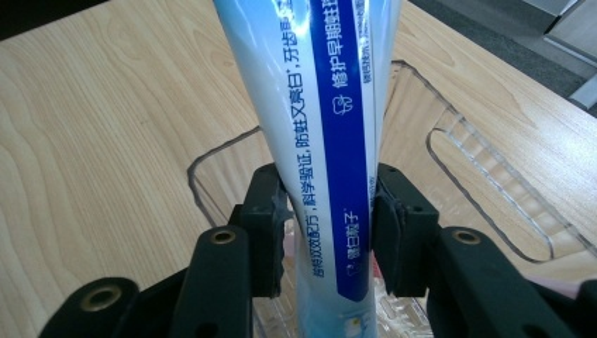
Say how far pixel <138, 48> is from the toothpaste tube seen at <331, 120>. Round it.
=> 0.29 meters.
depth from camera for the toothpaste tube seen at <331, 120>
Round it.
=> 0.07 meters.
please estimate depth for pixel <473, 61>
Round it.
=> 0.28 meters.
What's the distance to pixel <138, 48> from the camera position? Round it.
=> 0.29 meters.
